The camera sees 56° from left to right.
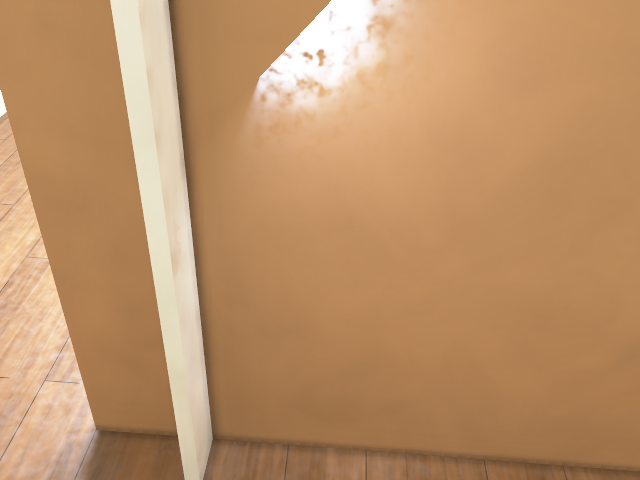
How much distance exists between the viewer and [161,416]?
82.80 inches

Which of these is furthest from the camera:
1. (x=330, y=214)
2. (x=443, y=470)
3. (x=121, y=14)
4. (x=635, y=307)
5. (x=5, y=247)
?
(x=5, y=247)

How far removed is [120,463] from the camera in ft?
6.775

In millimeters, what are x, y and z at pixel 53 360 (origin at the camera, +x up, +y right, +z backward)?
(-489, -1081, -2429)

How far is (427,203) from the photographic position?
5.028ft

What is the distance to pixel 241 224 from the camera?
5.265 feet

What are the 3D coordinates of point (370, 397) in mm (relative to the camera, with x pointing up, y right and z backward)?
(-521, 167, -1980)

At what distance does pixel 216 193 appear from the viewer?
1.552 meters

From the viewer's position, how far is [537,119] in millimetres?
1384

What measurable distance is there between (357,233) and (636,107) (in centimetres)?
72.0

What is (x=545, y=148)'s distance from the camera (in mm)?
1425

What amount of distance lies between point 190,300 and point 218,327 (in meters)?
0.198

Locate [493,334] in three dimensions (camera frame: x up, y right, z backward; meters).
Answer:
(-0.282, 0.517, -1.783)

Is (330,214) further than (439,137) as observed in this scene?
Yes

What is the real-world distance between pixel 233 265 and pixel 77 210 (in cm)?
44.2

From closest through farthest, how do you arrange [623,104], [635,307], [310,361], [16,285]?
[623,104]
[635,307]
[310,361]
[16,285]

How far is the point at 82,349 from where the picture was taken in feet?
6.321

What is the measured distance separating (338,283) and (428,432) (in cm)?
72.7

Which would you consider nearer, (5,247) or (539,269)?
(539,269)

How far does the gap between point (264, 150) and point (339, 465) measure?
47.37 inches

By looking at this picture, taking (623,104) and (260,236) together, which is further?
(260,236)

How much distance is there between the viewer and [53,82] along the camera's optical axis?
1.401 meters

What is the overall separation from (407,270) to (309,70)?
0.622 m
